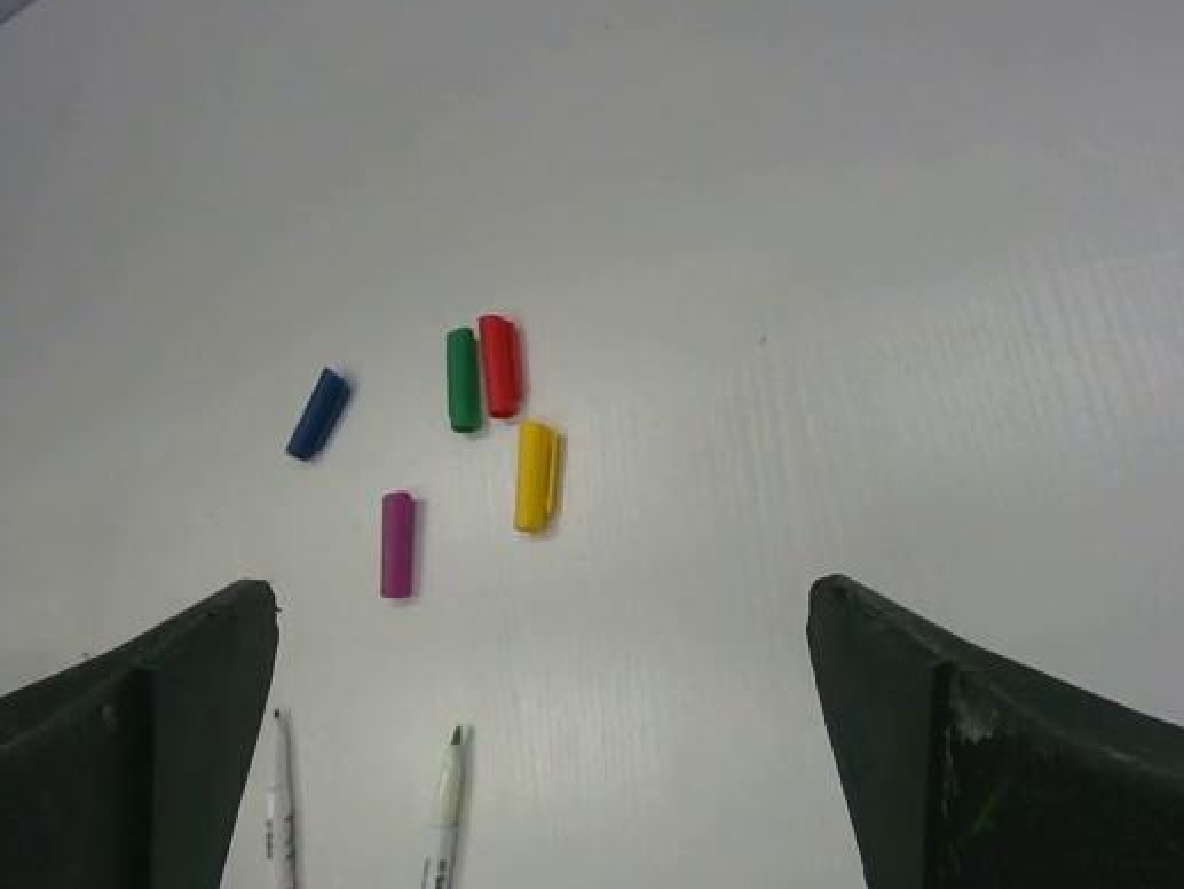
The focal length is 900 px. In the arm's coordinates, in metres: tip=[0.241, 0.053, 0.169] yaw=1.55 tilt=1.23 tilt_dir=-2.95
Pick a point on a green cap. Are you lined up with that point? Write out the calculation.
Green cap: at (463, 363)
Where the gripper would land, going straight down: (798, 670)
Gap right in the picture ≈ -0.122 m
Gap up in the picture ≈ 0.126 m
Picture right, in the arm's axes = (cos(yaw), sin(yaw)) = (cos(1.55), sin(1.55)) = (0.021, 1.000)
Picture up, in the arm's axes = (-sin(yaw), cos(yaw)) = (-1.000, 0.021)
Move = gap right * picture right + gap up * picture up = -0.122 * (0.021, 1.000) + 0.126 * (-1.000, 0.021) = (-0.129, -0.119) m
New position = tip + move = (0.241, 0.053) + (-0.129, -0.119) = (0.112, -0.066) m
Distance to move = sqrt((-0.129)^2 + (-0.119)^2) = 0.176 m
Lined up (within 0.02 m)? 0.176 >= 0.02, so no
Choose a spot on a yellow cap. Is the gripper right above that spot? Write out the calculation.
Yellow cap: at (539, 441)
Where the gripper would land, going straight down: (798, 670)
Gap right in the picture ≈ -0.087 m
Gap up in the picture ≈ 0.087 m
Picture right, in the arm's axes = (cos(yaw), sin(yaw)) = (cos(1.55), sin(1.55)) = (0.021, 1.000)
Picture up, in the arm's axes = (-sin(yaw), cos(yaw)) = (-1.000, 0.021)
Move = gap right * picture right + gap up * picture up = -0.087 * (0.021, 1.000) + 0.087 * (-1.000, 0.021) = (-0.089, -0.085) m
New position = tip + move = (0.241, 0.053) + (-0.089, -0.085) = (0.152, -0.032) m
Distance to move = sqrt((-0.089)^2 + (-0.085)^2) = 0.123 m
Lined up (within 0.02 m)? 0.123 >= 0.02, so no
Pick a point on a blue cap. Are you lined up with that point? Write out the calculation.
Blue cap: at (330, 395)
Where the gripper would land, going straight down: (798, 670)
Gap right in the picture ≈ -0.192 m
Gap up in the picture ≈ 0.127 m
Picture right, in the arm's axes = (cos(yaw), sin(yaw)) = (cos(1.55), sin(1.55)) = (0.021, 1.000)
Picture up, in the arm's axes = (-sin(yaw), cos(yaw)) = (-1.000, 0.021)
Move = gap right * picture right + gap up * picture up = -0.192 * (0.021, 1.000) + 0.127 * (-1.000, 0.021) = (-0.131, -0.189) m
New position = tip + move = (0.241, 0.053) + (-0.131, -0.189) = (0.110, -0.136) m
Distance to move = sqrt((-0.131)^2 + (-0.189)^2) = 0.230 m
Lined up (within 0.02 m)? 0.230 >= 0.02, so no
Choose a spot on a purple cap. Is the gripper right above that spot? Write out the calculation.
Purple cap: at (397, 569)
Where the gripper would land, going straight down: (798, 670)
Gap right in the picture ≈ -0.153 m
Gap up in the picture ≈ 0.046 m
Picture right, in the arm's axes = (cos(yaw), sin(yaw)) = (cos(1.55), sin(1.55)) = (0.021, 1.000)
Picture up, in the arm's axes = (-sin(yaw), cos(yaw)) = (-1.000, 0.021)
Move = gap right * picture right + gap up * picture up = -0.153 * (0.021, 1.000) + 0.046 * (-1.000, 0.021) = (-0.049, -0.152) m
New position = tip + move = (0.241, 0.053) + (-0.049, -0.152) = (0.192, -0.099) m
Distance to move = sqrt((-0.049)^2 + (-0.152)^2) = 0.160 m
Lined up (within 0.02 m)? 0.160 >= 0.02, so no
